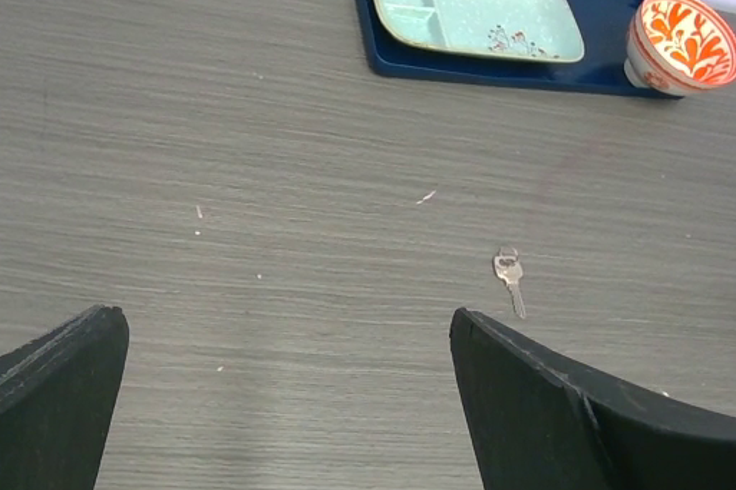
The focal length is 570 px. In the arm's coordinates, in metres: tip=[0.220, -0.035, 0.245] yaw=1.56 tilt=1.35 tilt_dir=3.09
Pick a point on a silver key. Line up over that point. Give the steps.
Silver key: at (508, 270)
Where the gripper would land: (222, 443)
Gap right in the picture ≈ 0.221 m
Gap up in the picture ≈ 0.137 m
Picture right, in the arm's axes = (cos(yaw), sin(yaw)) = (cos(1.56), sin(1.56)) = (0.011, 1.000)
Picture up, in the arm's axes = (-sin(yaw), cos(yaw)) = (-1.000, 0.011)
Move = gap right × picture right + gap up × picture up = 0.221 × (0.011, 1.000) + 0.137 × (-1.000, 0.011) = (-0.135, 0.223) m
Goal = tip + move = (0.220, -0.035) + (-0.135, 0.223) = (0.085, 0.188) m
Distance to move = √((-0.135)² + 0.223²) = 0.261 m
Lined up before the move (within 0.02 m)? 0.261 ≥ 0.02, so no
